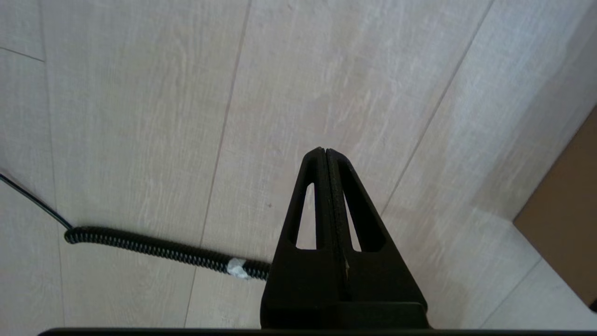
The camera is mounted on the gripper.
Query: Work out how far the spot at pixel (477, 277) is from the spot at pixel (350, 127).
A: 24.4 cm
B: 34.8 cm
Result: A: 24.4 cm
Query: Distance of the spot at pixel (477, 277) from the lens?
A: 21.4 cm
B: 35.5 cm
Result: B: 35.5 cm
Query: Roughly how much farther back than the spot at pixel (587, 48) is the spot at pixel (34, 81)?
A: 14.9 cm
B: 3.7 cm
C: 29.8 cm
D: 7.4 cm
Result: B: 3.7 cm
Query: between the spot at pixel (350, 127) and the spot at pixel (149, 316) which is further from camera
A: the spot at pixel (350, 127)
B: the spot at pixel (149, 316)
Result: B: the spot at pixel (149, 316)
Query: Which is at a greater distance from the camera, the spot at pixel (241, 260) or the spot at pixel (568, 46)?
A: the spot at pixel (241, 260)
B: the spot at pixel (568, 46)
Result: A: the spot at pixel (241, 260)
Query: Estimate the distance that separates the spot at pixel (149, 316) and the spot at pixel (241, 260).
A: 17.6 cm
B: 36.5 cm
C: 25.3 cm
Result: A: 17.6 cm
